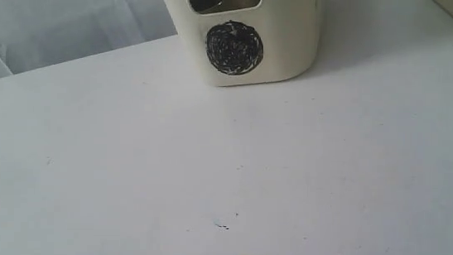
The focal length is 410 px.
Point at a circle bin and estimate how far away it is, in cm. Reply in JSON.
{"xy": [248, 42], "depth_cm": 45.0}
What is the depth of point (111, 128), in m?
0.493
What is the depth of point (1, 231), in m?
0.386
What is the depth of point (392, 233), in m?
0.285
